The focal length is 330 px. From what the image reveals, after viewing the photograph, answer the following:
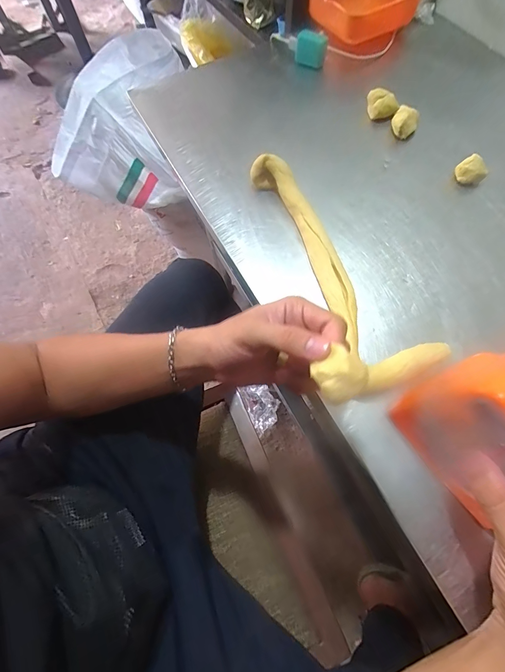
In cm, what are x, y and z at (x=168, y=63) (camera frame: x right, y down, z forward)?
(-16.4, -53.2, 64.4)

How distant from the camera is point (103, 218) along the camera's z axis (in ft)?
4.606

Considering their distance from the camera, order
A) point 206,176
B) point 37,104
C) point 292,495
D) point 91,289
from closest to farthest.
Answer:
point 206,176 → point 292,495 → point 91,289 → point 37,104

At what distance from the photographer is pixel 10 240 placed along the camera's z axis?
4.467 feet

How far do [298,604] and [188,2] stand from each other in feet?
5.165

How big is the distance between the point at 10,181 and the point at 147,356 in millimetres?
1666

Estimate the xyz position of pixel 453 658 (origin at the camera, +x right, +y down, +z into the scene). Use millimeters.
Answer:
(145, 234, 239)

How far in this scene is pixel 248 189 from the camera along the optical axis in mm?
451

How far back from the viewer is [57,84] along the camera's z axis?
5.550 feet

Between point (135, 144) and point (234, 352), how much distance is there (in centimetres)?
62.3

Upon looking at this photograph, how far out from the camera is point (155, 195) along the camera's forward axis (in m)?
0.752

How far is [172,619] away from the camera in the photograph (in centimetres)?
38.5

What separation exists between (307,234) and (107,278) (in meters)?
1.114

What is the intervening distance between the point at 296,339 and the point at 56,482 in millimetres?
386

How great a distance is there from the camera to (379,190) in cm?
44.2

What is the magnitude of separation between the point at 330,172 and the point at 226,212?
0.494ft

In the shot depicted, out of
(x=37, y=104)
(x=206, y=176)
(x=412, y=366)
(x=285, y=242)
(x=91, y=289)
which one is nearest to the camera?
(x=412, y=366)

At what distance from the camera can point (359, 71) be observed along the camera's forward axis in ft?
1.776

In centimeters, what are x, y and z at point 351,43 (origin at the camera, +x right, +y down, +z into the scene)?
(17.1, -50.5, 57.1)

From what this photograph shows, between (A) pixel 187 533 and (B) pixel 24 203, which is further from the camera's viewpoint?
(B) pixel 24 203

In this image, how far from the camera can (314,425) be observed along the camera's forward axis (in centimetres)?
106.1

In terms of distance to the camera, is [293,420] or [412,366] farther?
[293,420]

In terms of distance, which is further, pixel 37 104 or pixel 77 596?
pixel 37 104
